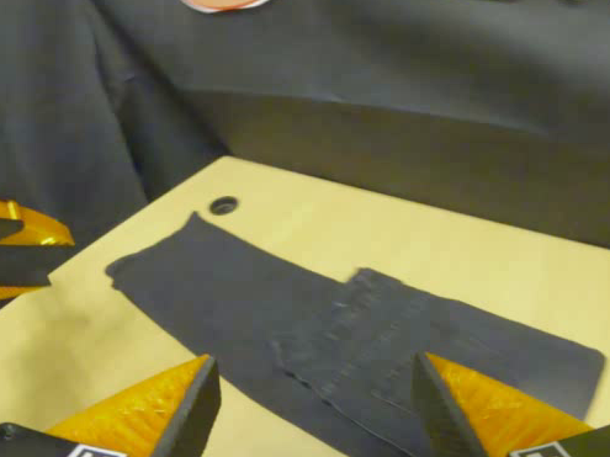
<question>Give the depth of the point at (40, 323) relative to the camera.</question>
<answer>18.7 inches.</answer>
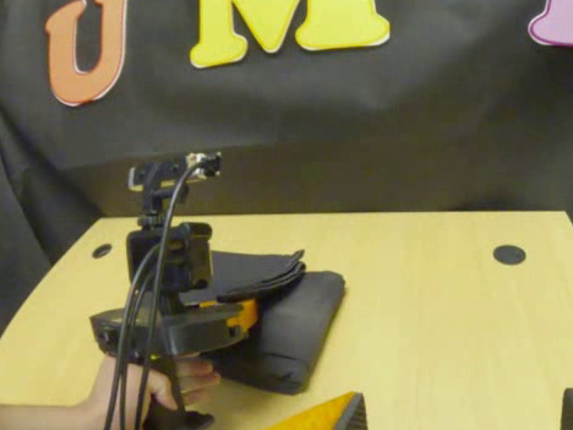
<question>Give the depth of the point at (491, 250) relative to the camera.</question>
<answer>24.1 inches.</answer>
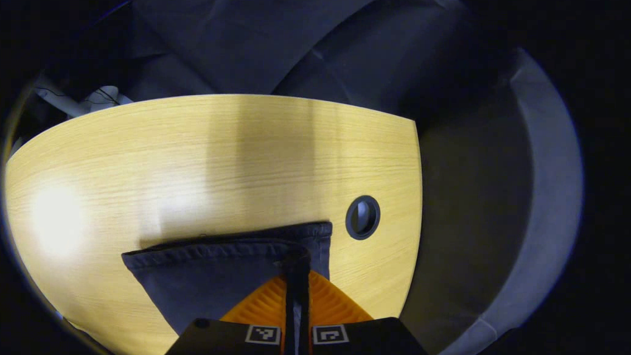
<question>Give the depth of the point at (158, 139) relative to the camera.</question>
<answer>4.7 inches.</answer>
